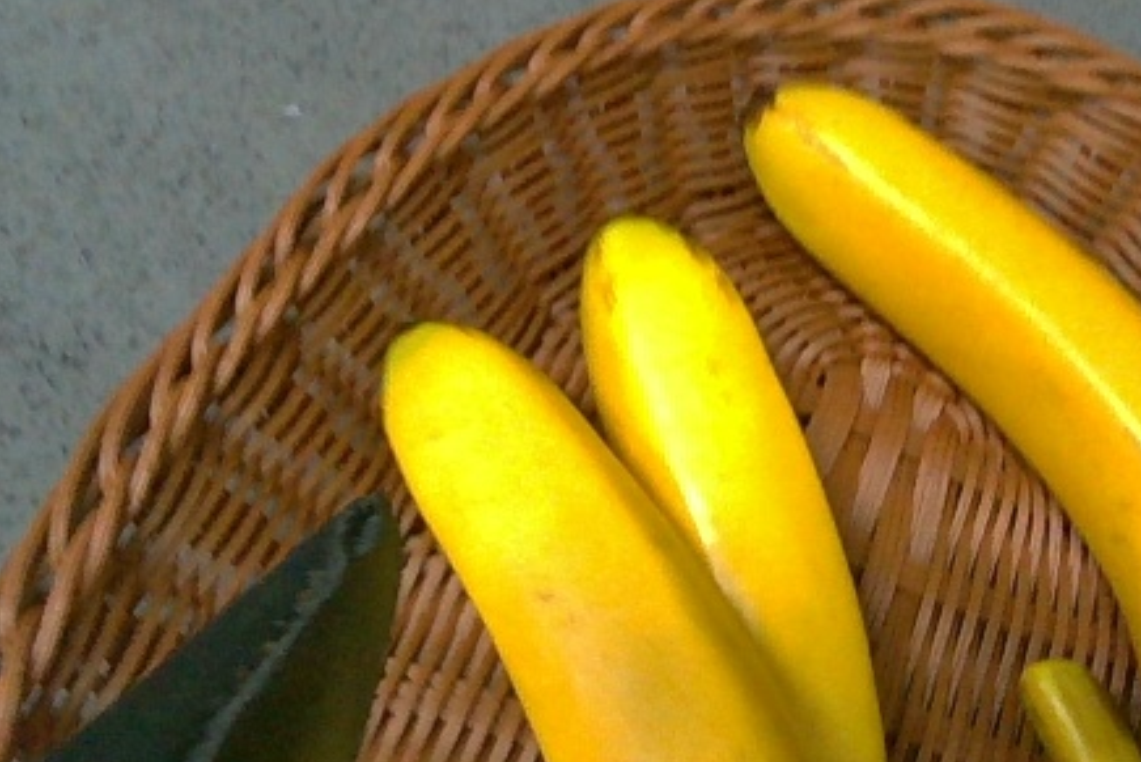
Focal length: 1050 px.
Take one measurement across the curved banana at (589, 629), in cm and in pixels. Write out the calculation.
Real size ≈ 3.7 cm
Endpoints: (508, 666), (711, 576)
Apparent size = √((711 − 508)² + (666 − 576)²) = 222 px
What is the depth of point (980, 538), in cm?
24.0
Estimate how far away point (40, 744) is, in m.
0.155
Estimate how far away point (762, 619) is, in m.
0.184
